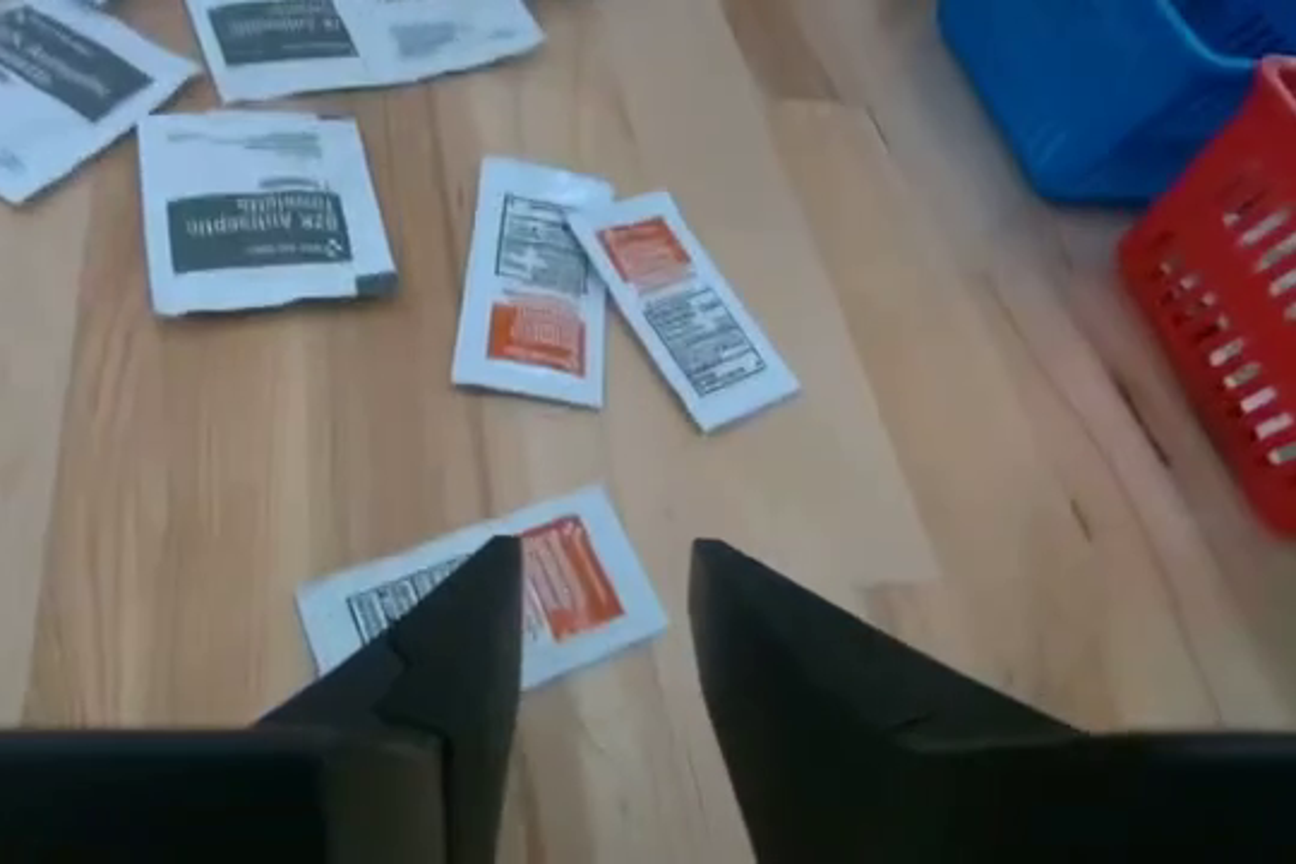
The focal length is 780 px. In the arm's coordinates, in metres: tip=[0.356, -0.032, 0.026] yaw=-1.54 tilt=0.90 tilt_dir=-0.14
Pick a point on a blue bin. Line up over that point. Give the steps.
Blue bin: pixel (1112, 80)
Spot straight below the gripper: (546, 640)
Error right in the image ≈ 0.147 m
Error up in the image ≈ 0.147 m
Image right, in the arm's axes = (cos(yaw), sin(yaw)) = (cos(-1.54), sin(-1.54)) = (0.031, -1.000)
Image up, in the arm's axes = (-sin(yaw), cos(yaw)) = (1.000, 0.031)
Move = error right × image right + error up × image up = 0.147 × (0.031, -1.000) + 0.147 × (1.000, 0.031) = (0.152, -0.142) m
New position = tip + move = (0.356, -0.032) + (0.152, -0.142) = (0.508, -0.174) m
Length of the move = √(0.152² + (-0.142)²) = 0.208 m
Lined up before the move (within 0.02 m)? 0.208 ≥ 0.02, so no
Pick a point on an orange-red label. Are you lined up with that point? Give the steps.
Orange-red label: pixel (572, 598)
Spot straight below the gripper: (546, 640)
Error right in the image ≈ 0.005 m
Error up in the image ≈ 0.008 m
Image right, in the arm's axes = (cos(yaw), sin(yaw)) = (cos(-1.54), sin(-1.54)) = (0.031, -1.000)
Image up, in the arm's axes = (-sin(yaw), cos(yaw)) = (1.000, 0.031)
Move = error right × image right + error up × image up = 0.005 × (0.031, -1.000) + 0.008 × (1.000, 0.031) = (0.008, -0.005) m
New position = tip + move = (0.356, -0.032) + (0.008, -0.005) = (0.364, -0.037) m
Length of the move = √(0.008² + (-0.005)²) = 0.009 m
Lined up (within 0.02 m)? 0.009 < 0.02, so yes
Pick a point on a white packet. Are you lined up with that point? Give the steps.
White packet: pixel (728, 373)
Spot straight below the gripper: (546, 640)
Error right in the image ≈ 0.043 m
Error up in the image ≈ 0.064 m
Image right, in the arm's axes = (cos(yaw), sin(yaw)) = (cos(-1.54), sin(-1.54)) = (0.031, -1.000)
Image up, in the arm's axes = (-sin(yaw), cos(yaw)) = (1.000, 0.031)
Move = error right × image right + error up × image up = 0.043 × (0.031, -1.000) + 0.064 × (1.000, 0.031) = (0.065, -0.041) m
New position = tip + move = (0.356, -0.032) + (0.065, -0.041) = (0.421, -0.073) m
Length of the move = √(0.065² + (-0.041)²) = 0.077 m
Lined up (within 0.02 m)? 0.077 ≥ 0.02, so no
